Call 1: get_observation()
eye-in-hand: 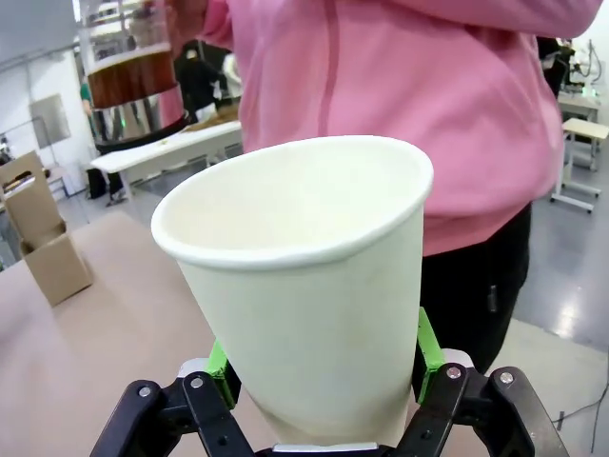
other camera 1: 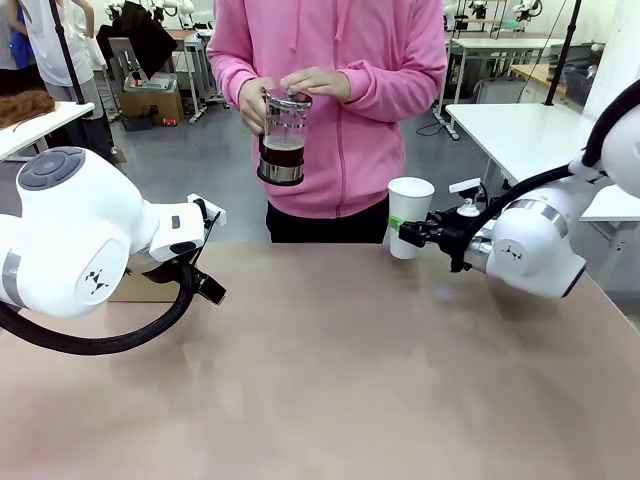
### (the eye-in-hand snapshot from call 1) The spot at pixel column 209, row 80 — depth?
157.2 inches

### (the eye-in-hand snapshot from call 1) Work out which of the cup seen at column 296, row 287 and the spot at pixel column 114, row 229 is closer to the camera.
the cup seen at column 296, row 287

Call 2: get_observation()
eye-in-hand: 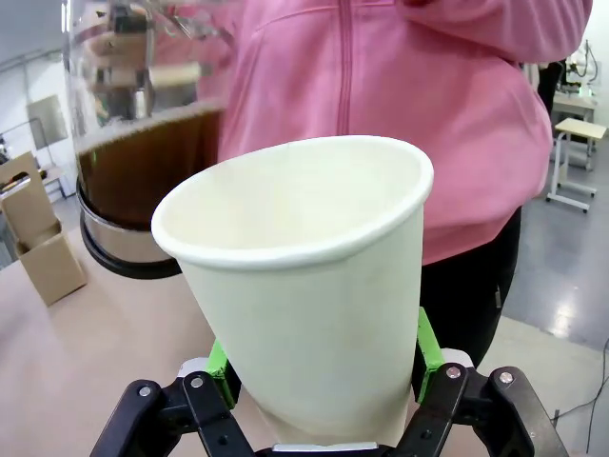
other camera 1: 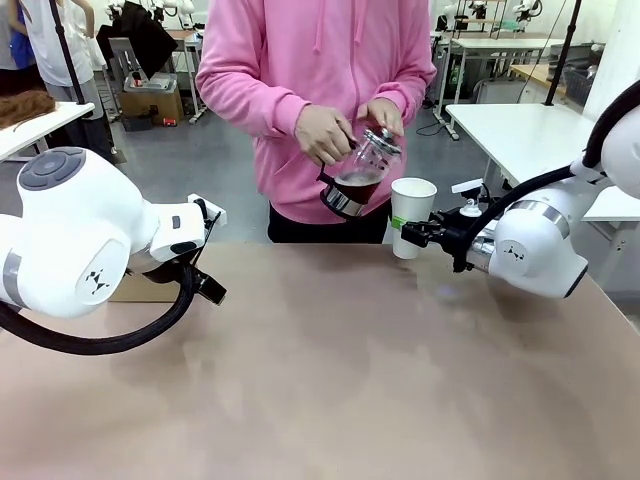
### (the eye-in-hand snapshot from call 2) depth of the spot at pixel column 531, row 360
44.3 inches

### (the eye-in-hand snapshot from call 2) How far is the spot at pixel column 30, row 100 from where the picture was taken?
158.7 inches

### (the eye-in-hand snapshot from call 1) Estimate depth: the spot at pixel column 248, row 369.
3.6 inches

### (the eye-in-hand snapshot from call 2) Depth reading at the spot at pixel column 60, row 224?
18.9 inches

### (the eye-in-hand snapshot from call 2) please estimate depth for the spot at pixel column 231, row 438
2.9 inches

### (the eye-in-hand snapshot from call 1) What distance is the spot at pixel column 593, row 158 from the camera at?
103.5 inches

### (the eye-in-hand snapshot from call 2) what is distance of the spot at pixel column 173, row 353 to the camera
12.5 inches

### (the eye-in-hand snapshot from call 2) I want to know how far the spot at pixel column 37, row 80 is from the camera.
158.1 inches

